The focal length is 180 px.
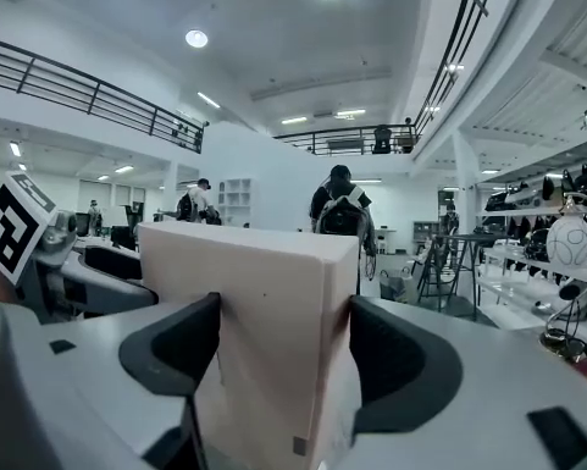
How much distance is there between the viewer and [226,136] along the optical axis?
4289mm

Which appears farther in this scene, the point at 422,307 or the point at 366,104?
the point at 366,104

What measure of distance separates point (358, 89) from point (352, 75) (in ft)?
2.654

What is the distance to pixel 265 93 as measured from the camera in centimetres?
579.2

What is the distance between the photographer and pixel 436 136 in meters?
2.659

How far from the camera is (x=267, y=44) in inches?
137.62

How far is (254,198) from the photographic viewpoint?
4.032 m

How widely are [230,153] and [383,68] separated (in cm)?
566.6

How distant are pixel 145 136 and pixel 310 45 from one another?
511.9 cm

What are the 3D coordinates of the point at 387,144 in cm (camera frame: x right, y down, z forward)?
(279.2, -254.2, 464.6)

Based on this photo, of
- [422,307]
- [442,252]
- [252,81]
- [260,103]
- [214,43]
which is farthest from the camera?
[260,103]

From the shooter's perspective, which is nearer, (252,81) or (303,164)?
(303,164)

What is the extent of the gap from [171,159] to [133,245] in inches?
99.61

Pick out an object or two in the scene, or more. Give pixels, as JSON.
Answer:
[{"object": "pink box", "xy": [267, 346]}]

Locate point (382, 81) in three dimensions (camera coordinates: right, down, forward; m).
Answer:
(3.259, -5.229, 4.755)

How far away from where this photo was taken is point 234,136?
4.195 m

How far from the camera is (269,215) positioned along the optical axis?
4044mm

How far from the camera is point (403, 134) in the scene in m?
4.475
